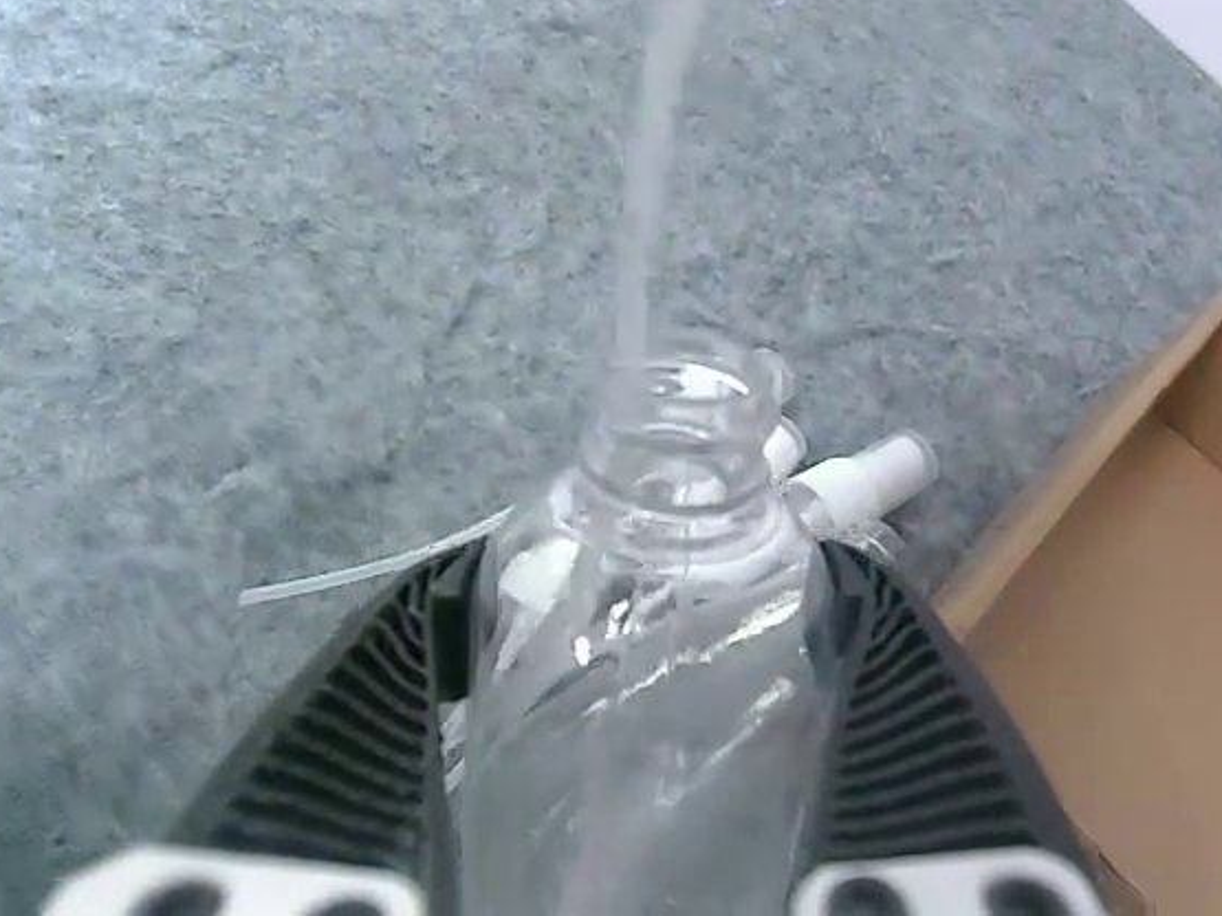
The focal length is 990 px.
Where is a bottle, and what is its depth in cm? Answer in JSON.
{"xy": [648, 712], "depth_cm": 12.4}
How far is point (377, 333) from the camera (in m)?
0.270
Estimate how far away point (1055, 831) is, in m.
0.082
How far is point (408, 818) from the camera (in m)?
0.084
